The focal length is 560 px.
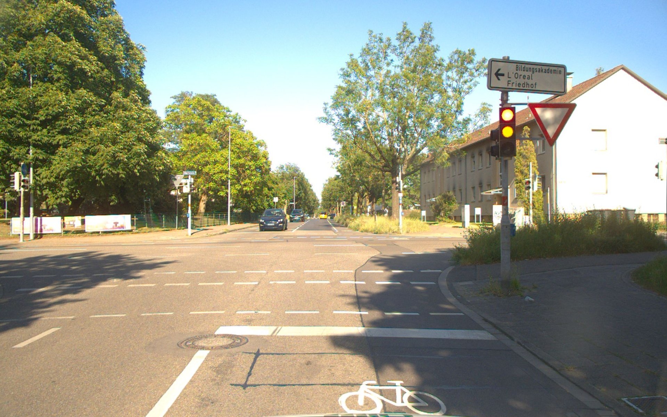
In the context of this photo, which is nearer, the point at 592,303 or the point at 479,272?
the point at 592,303

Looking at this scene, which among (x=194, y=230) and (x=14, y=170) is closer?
(x=14, y=170)

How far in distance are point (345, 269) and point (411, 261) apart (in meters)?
2.59

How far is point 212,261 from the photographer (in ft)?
52.3

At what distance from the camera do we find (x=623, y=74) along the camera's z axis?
37.5m

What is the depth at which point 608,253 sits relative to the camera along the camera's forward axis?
14.0 metres

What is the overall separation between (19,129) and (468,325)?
2848 cm

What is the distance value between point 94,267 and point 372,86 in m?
24.2

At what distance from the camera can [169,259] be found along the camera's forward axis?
16.9 m

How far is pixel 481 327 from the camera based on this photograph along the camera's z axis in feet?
23.8

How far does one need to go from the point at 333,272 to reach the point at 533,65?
241 inches

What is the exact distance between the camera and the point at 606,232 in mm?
14383

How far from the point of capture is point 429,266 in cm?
1399

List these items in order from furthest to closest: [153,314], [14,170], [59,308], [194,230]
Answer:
[194,230], [14,170], [59,308], [153,314]

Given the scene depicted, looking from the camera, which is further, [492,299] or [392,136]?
[392,136]

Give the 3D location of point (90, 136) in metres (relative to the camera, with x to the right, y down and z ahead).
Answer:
(-13.00, -3.43, 29.40)

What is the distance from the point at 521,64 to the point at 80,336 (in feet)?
26.0

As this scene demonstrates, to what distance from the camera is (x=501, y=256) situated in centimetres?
1403

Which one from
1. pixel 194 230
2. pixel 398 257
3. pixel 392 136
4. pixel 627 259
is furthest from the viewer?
pixel 392 136

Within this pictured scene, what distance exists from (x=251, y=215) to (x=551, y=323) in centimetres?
6472

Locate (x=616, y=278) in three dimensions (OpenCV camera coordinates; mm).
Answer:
(4936, 1250, 9988)

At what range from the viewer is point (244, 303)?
8779 millimetres

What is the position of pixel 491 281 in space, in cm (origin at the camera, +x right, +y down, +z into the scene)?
(292, 140, 1078)
